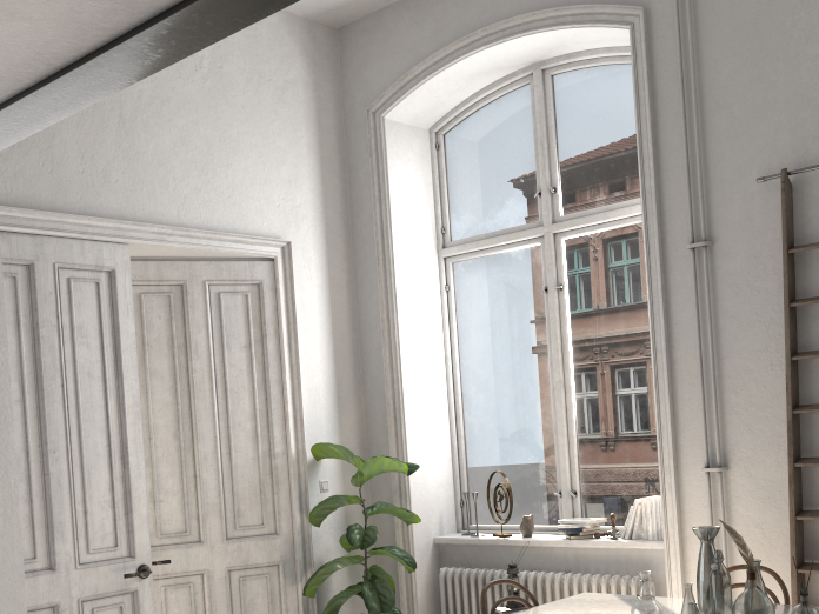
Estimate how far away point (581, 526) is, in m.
6.358
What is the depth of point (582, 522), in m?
6.359
